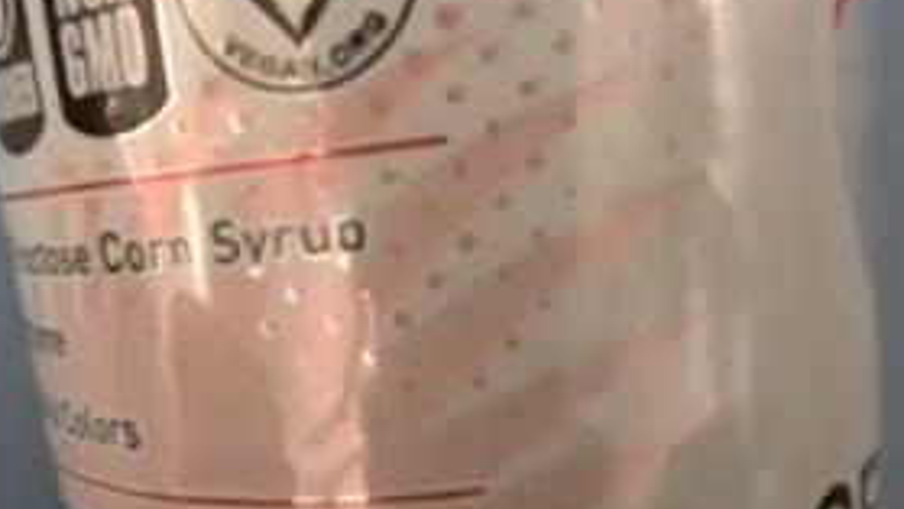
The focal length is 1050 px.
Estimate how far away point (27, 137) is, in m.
0.066
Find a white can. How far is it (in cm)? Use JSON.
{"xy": [409, 63], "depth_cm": 6.0}
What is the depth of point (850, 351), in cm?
7.1
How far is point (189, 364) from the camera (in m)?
0.065
